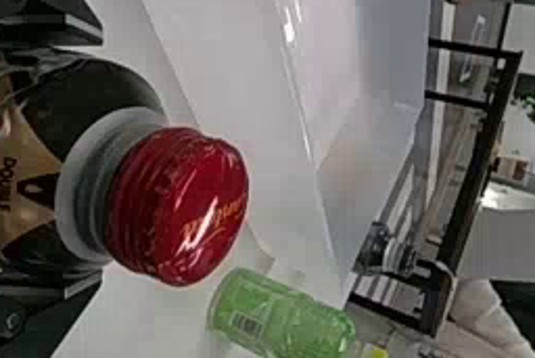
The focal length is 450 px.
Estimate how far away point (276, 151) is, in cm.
28.4
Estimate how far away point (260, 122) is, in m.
0.27
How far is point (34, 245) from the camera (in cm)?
11.9
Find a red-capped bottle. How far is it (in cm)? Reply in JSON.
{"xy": [88, 158], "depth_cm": 11.7}
